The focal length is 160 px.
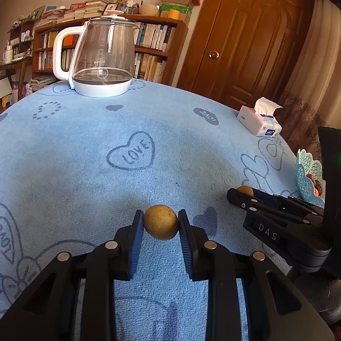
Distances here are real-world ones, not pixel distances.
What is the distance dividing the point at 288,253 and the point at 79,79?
42.3 cm

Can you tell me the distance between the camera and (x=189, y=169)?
0.703 ft

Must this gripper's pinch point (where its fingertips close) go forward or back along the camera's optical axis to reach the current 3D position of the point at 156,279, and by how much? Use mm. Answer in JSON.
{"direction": "back", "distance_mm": 20}

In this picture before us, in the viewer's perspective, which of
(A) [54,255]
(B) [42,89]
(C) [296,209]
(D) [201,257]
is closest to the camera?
(D) [201,257]

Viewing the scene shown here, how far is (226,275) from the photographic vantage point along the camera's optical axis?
55 mm

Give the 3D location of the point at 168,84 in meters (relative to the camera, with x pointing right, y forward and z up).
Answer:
(-0.010, 1.118, 0.657)

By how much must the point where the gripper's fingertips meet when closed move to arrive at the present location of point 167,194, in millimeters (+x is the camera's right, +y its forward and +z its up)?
(5, 46, 11)

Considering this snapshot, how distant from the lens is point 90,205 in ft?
0.452

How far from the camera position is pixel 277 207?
162mm

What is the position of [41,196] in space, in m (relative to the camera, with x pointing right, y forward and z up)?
(-0.128, 0.122, -0.026)

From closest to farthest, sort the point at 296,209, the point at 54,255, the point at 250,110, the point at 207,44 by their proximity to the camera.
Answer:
the point at 54,255 < the point at 296,209 < the point at 250,110 < the point at 207,44

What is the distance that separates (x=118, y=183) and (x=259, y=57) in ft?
4.391

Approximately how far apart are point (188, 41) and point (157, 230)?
4.368 feet

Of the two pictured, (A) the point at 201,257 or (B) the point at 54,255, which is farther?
(B) the point at 54,255

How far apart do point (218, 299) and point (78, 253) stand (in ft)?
0.369

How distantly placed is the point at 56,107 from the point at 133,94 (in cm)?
18.0

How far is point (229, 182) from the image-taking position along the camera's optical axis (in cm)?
22.2

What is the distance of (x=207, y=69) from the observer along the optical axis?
3.452 ft

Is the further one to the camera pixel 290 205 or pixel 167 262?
pixel 290 205

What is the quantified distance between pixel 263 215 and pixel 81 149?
20.9cm

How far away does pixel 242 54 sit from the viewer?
0.897m

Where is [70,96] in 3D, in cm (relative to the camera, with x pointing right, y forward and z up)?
(-20.4, 26.3, 15.5)

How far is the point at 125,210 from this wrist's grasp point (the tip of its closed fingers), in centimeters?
3.9

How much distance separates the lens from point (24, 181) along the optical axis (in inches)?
4.81

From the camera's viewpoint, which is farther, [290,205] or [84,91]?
[84,91]

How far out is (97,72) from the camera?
26.2 centimetres

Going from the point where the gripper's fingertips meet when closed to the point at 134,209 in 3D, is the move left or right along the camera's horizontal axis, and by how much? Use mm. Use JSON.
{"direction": "left", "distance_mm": 27}
